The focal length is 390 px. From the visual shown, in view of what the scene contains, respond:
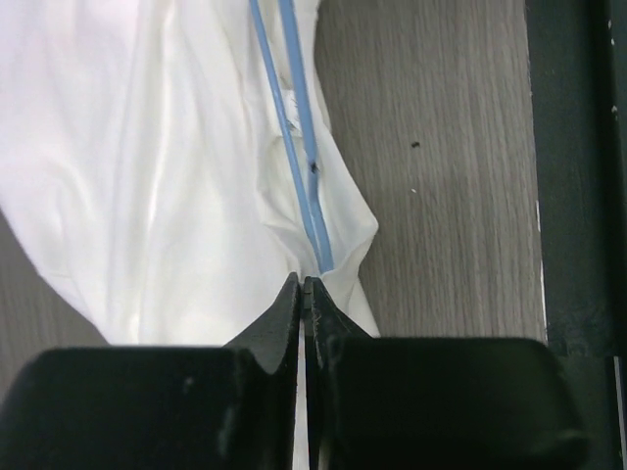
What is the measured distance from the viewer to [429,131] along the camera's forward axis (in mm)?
196

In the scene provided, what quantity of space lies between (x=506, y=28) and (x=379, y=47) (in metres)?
0.061

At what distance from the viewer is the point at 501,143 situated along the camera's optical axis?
18.7 centimetres

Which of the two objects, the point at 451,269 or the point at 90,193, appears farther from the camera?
the point at 90,193

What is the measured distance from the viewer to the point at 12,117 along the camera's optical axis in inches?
9.69

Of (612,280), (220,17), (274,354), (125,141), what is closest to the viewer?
(274,354)

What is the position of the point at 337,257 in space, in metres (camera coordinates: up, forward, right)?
(-0.010, 0.190, 0.011)

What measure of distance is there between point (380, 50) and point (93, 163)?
184 mm

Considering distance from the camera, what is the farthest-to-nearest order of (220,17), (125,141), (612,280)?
(125,141) → (220,17) → (612,280)

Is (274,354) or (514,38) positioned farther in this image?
(514,38)

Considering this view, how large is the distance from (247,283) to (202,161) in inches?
2.91

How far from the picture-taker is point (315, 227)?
192mm

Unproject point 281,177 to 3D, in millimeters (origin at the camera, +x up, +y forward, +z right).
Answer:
(31, 200, -17)

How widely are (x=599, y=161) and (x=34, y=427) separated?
0.221m

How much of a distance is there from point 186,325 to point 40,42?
0.198m

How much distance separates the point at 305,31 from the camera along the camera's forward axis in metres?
0.201

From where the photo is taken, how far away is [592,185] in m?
0.180

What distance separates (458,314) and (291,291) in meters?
0.111

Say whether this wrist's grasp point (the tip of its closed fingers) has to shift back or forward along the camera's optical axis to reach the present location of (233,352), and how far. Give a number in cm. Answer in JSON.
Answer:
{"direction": "back", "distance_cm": 11.4}

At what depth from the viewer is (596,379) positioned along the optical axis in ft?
0.611

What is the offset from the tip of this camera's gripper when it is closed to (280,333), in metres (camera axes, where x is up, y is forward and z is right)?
(-0.004, -0.059, -0.005)

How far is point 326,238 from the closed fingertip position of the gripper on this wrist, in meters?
0.045

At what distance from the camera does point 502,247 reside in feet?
0.624

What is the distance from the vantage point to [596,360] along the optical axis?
0.609 ft

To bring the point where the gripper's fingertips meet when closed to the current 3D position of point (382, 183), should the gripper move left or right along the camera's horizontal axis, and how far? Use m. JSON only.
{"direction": "right", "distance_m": 0.040}

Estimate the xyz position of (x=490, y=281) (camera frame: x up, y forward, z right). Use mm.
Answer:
(-22, 193, 89)

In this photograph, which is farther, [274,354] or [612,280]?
[612,280]
